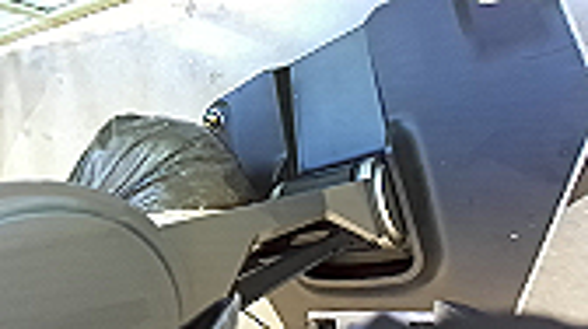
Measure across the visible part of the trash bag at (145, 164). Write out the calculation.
True size ≈ 20.9 cm
Edges: (78, 164), (236, 164)
Apparent size = 236 − 78 = 158 px
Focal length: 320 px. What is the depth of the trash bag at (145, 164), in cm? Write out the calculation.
Depth = focal length × true size / apparent size = 320 × 20.9 / 158 = 42.3 cm
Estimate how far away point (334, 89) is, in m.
0.546
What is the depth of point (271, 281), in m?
0.241
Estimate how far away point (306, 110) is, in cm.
58.7
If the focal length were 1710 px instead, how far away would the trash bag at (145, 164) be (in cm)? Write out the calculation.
Depth = focal length × true size / apparent size = 1710 × 20.9 / 158 = 226.2 cm
